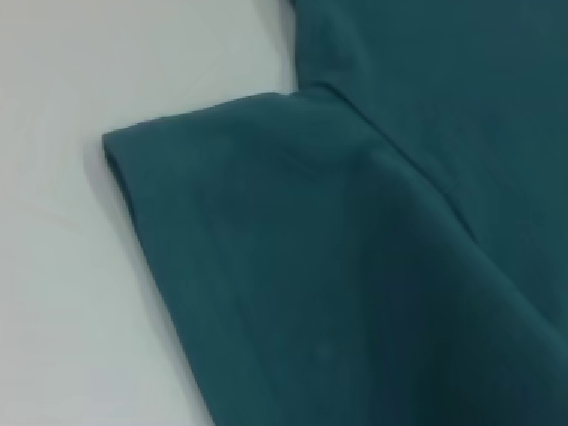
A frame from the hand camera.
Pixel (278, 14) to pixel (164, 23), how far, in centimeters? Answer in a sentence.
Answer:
Taking depth into account, pixel (278, 14) and pixel (164, 23) are 4.6 centimeters apart.
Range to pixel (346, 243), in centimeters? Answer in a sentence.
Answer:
Seen from the camera, pixel (346, 243) lies at a depth of 26.7 centimeters.
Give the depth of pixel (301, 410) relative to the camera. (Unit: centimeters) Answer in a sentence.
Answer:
Pixel (301, 410) has a depth from the camera of 23.1 centimeters.
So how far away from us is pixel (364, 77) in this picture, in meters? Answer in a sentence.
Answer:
Along the camera's viewing axis, pixel (364, 77) is 0.331 meters out.
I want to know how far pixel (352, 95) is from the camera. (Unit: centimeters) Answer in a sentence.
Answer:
The camera is separated from pixel (352, 95) by 32.0 centimeters.
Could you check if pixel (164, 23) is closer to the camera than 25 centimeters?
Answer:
no
